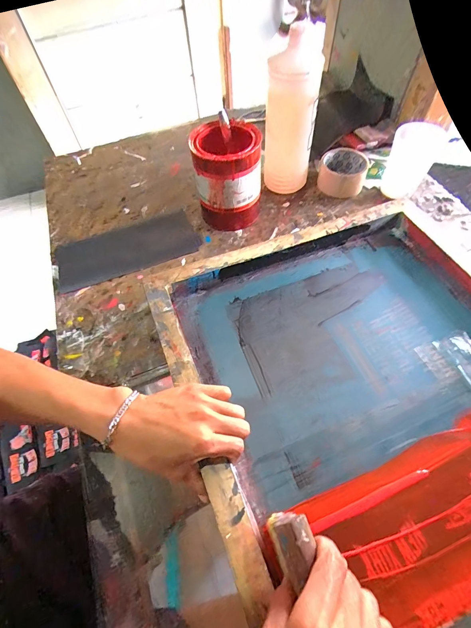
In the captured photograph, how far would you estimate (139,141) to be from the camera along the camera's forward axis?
726mm

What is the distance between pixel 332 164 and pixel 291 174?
10.4 cm

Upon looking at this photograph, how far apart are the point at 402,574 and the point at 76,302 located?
0.524 metres

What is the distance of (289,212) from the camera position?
58.1 centimetres

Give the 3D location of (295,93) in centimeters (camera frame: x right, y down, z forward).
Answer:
(9.2, -33.8, 48.0)

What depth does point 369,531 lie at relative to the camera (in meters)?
0.312

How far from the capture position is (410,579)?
293 mm

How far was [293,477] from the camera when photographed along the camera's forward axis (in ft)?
1.111

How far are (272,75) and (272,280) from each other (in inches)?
12.53

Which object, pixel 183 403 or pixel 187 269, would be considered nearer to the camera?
pixel 183 403

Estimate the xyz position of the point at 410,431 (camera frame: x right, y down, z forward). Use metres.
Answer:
(0.202, 0.136, 0.360)

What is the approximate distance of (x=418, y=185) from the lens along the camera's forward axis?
1.905 ft

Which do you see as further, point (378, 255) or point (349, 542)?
point (378, 255)

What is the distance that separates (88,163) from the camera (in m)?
0.713

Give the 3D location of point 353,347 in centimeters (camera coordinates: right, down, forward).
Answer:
(15.7, 4.5, 41.6)

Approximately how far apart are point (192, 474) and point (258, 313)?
227 millimetres

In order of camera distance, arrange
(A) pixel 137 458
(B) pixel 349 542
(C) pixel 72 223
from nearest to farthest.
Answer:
(A) pixel 137 458 < (B) pixel 349 542 < (C) pixel 72 223

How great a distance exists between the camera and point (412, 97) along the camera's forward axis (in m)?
0.603

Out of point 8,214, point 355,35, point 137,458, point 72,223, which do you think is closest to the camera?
point 137,458

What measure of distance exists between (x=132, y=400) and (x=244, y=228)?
37.6 cm

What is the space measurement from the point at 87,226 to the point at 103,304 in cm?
20.7

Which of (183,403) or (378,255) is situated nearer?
(183,403)

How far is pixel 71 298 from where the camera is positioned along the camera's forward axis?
0.496 meters
